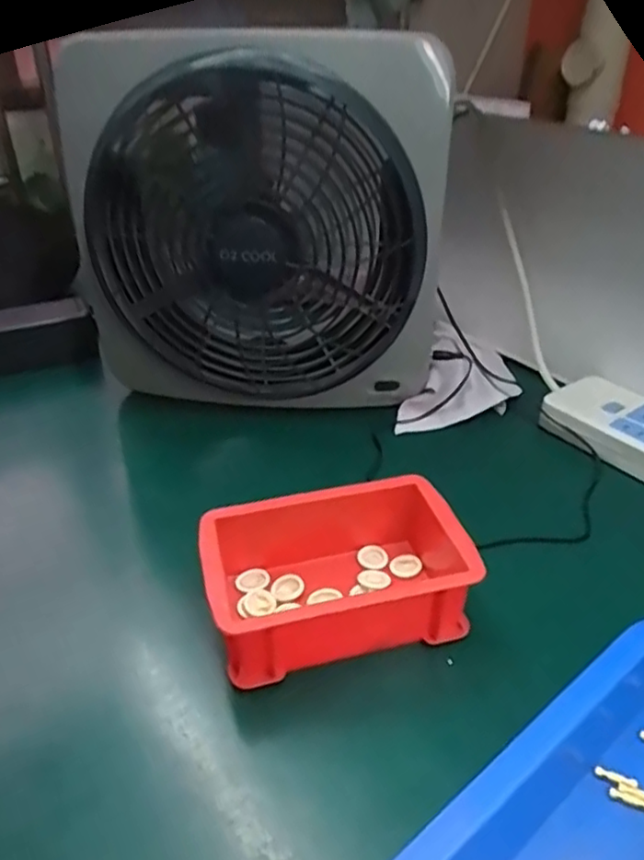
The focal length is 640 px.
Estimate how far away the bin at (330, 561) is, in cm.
38.4
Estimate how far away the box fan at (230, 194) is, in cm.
52.7
